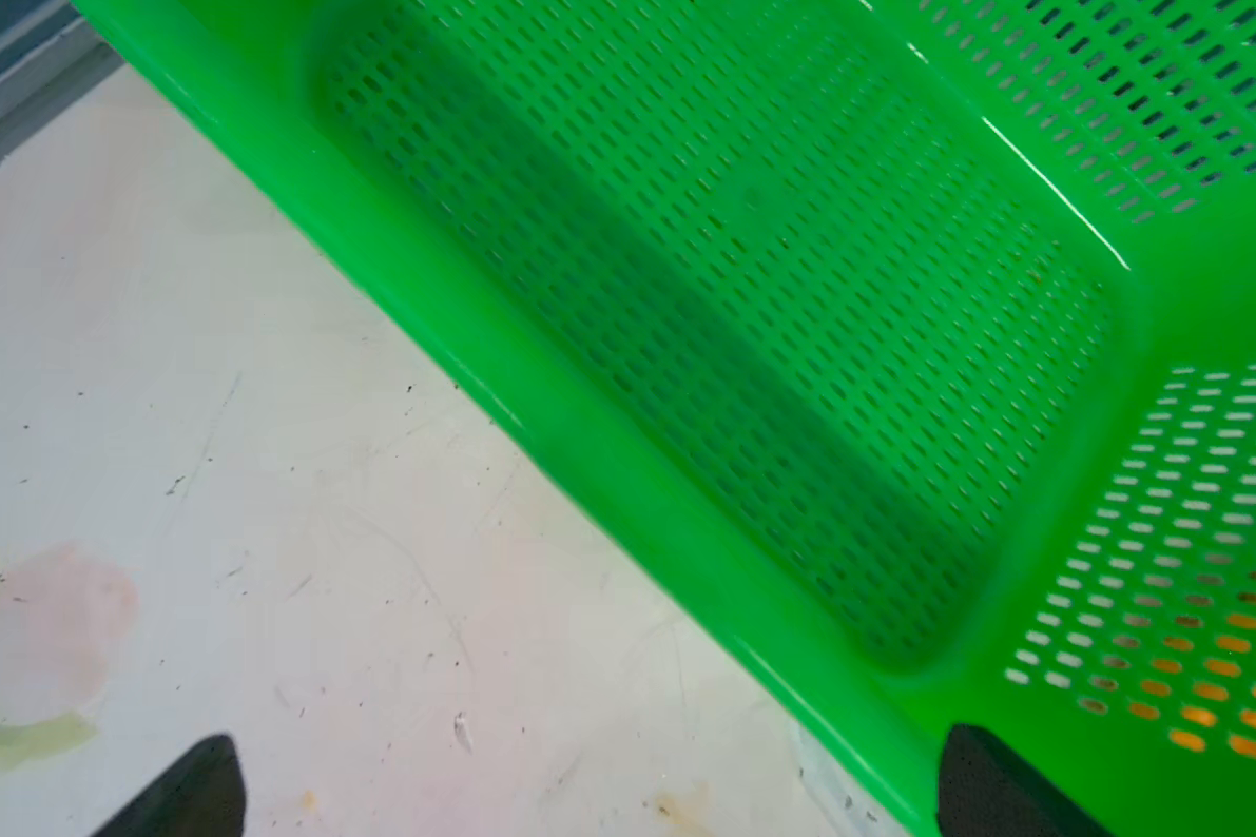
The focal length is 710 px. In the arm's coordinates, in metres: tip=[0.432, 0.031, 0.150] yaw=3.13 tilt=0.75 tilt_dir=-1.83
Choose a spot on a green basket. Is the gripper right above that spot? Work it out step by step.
Green basket: pixel (779, 49)
Spot straight below the gripper: (486, 632)
Gap right in the image ≈ 0.110 m
Gap up in the image ≈ 0.201 m
Image right, in the arm's axes = (cos(yaw), sin(yaw)) = (cos(3.13), sin(3.13)) = (-1.000, 0.012)
Image up, in the arm's axes = (-sin(yaw), cos(yaw)) = (-0.012, -1.000)
Move = gap right * image right + gap up * image up = 0.110 * (-1.000, 0.012) + 0.201 * (-0.012, -1.000) = (-0.112, -0.200) m
Target = tip + move = (0.432, 0.031) + (-0.112, -0.200) = (0.320, -0.169) m
Distance to move = sqrt((-0.112)^2 + (-0.200)^2) = 0.229 m
Lined up (within 0.02 m)? 0.229 >= 0.02, so no
